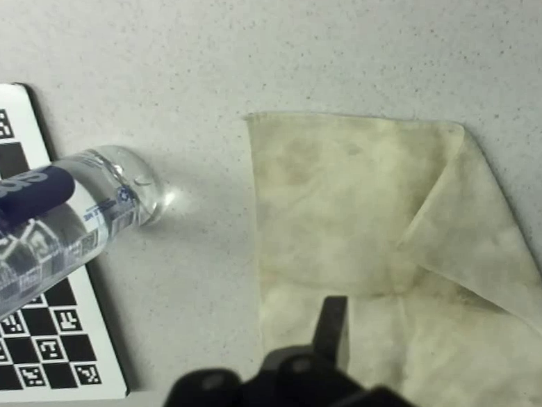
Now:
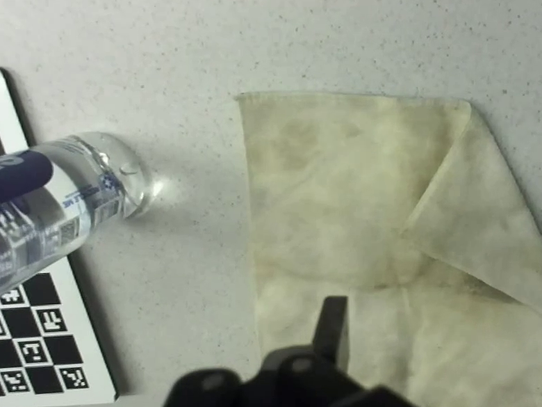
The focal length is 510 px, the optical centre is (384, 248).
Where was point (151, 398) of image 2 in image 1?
[159, 394]
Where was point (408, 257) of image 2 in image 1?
[404, 268]
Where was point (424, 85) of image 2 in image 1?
[421, 108]
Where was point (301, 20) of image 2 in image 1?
[306, 46]
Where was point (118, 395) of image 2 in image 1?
[129, 391]
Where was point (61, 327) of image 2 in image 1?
[77, 326]
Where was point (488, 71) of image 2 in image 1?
[481, 97]
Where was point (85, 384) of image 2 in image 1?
[98, 380]
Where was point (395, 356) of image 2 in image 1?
[390, 360]
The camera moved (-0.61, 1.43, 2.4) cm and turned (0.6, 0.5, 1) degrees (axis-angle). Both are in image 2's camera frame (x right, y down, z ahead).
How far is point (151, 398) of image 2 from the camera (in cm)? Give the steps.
Same point in image 1: (159, 394)
Lens distortion: small
Corrected for the turn = (159, 394) rotated by (-0.6, -0.5, -1) degrees = (156, 404)
Disparity in y = 404 - 398 = 6 px, too small to triangulate
Depth by eye ≈ 49.8 cm
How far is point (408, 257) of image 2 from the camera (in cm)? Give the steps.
Same point in image 1: (404, 268)
Lens distortion: small
Corrected for the turn = (404, 268) rotated by (-0.6, -0.5, -1) degrees = (400, 273)
Disparity in y = 273 - 257 = 16 px
Pixels from centre = 273 - 248 = 25 px
Depth = (focal length × move down - pixels from centre × move ahead) / disparity = (510 × 1.43 - 25 × 2.4) / 16 = (729.3 - 60) / 16 = 669.3 / 16 = 41.8 cm
